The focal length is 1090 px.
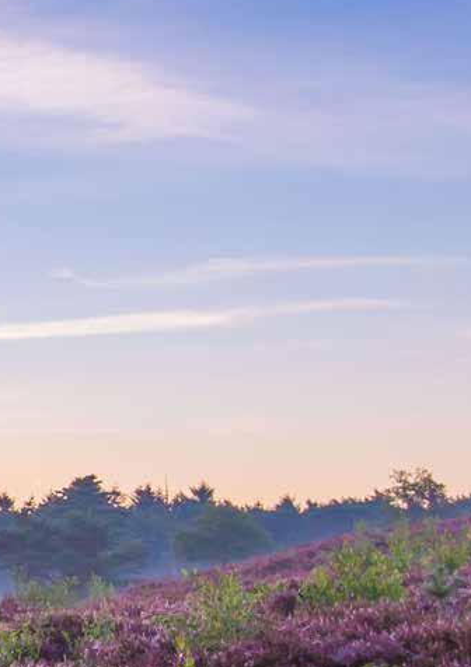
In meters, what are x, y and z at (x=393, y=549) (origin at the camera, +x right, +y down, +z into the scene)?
(2.98, 4.10, 20.27)

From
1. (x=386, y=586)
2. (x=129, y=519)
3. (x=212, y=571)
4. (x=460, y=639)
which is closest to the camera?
(x=460, y=639)

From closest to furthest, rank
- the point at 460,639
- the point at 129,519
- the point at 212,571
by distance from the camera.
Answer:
the point at 460,639, the point at 212,571, the point at 129,519

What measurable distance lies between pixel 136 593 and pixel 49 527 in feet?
75.4

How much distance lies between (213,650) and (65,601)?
12595 millimetres

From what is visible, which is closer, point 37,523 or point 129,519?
point 37,523

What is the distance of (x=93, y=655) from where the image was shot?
38.2 ft

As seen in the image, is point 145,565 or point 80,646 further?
point 145,565

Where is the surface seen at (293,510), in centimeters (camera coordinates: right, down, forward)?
(376, 1151, 6991)

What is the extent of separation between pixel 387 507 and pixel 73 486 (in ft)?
53.5

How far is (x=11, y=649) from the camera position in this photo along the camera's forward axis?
12339 millimetres

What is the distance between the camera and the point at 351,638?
11566mm

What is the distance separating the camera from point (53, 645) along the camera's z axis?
1267 cm

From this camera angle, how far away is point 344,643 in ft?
36.8

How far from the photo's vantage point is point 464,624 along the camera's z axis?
36.9ft

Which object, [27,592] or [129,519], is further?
[129,519]

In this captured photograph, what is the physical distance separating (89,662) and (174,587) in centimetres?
1582

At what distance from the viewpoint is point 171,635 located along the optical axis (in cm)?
1225

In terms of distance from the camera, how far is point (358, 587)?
1524 cm

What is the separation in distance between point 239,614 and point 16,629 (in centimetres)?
298

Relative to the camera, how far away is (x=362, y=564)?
18525 mm

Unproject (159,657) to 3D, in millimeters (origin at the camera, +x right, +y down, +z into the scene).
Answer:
(-806, 3417, 11312)

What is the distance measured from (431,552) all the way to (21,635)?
37.8ft
